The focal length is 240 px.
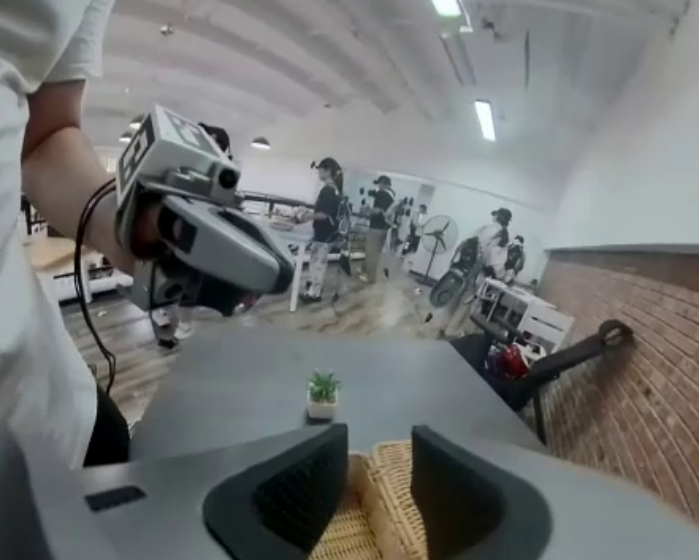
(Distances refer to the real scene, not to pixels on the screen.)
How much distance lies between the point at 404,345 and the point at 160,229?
693mm

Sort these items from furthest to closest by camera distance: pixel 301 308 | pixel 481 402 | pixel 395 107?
pixel 395 107
pixel 301 308
pixel 481 402

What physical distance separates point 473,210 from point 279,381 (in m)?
4.84

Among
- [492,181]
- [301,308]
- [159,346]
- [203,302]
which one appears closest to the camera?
[203,302]

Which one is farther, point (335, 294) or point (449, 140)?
point (449, 140)

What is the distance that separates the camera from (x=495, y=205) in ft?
13.09

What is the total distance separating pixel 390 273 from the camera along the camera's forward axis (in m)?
4.73

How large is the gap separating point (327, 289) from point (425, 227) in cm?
257.4

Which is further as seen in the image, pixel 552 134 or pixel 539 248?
pixel 539 248

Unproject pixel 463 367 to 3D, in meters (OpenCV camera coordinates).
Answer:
(0.351, 0.266, 0.655)

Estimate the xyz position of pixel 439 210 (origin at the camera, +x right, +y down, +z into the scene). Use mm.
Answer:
(1820, -1467, 4669)

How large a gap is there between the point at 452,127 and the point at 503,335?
4818 mm

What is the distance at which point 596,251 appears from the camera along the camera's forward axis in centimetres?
147.1

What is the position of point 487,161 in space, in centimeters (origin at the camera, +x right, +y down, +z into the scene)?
(255.1, -234.9, 396.2)

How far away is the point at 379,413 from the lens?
434mm

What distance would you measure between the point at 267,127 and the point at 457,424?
18.651 ft

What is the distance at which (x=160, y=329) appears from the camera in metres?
1.73

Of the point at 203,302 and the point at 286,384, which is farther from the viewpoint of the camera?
the point at 286,384

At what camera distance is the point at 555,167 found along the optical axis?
320.0 centimetres

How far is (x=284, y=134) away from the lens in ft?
15.11

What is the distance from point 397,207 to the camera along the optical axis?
481.8cm

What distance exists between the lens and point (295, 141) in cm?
466.7

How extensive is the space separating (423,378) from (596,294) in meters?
1.77
